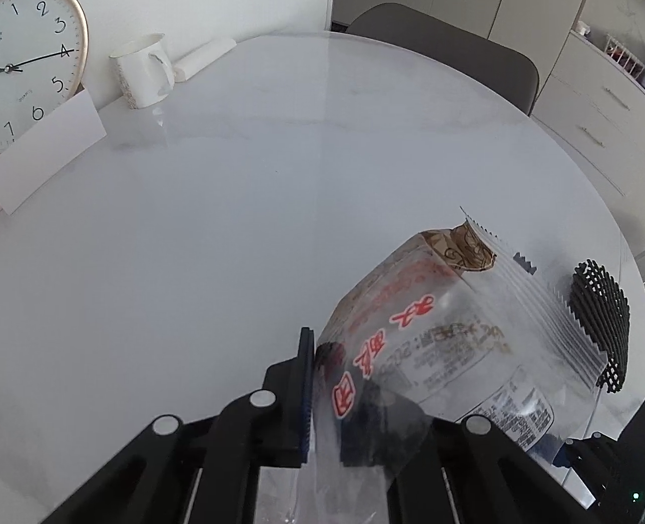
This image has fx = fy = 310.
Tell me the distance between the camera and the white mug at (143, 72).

30.9cm

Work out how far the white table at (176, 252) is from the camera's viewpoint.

24.7cm

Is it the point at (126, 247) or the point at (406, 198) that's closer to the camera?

the point at (126, 247)

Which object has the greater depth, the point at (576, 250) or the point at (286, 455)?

the point at (576, 250)

